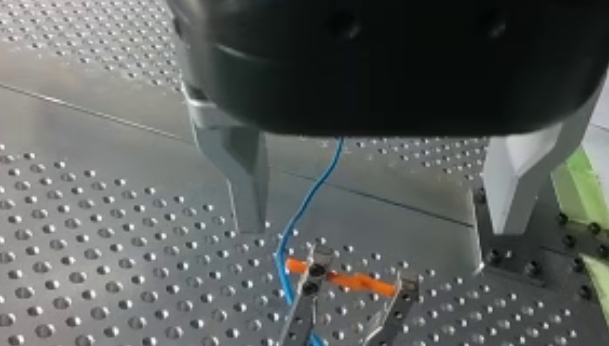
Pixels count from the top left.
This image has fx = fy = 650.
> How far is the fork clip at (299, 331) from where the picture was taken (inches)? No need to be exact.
8 in
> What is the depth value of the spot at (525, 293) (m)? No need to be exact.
0.46 m
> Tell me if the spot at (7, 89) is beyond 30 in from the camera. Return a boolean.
false
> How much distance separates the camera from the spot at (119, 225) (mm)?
409 mm
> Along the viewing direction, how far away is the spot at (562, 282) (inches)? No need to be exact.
19 in
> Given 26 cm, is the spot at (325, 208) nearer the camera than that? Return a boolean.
false
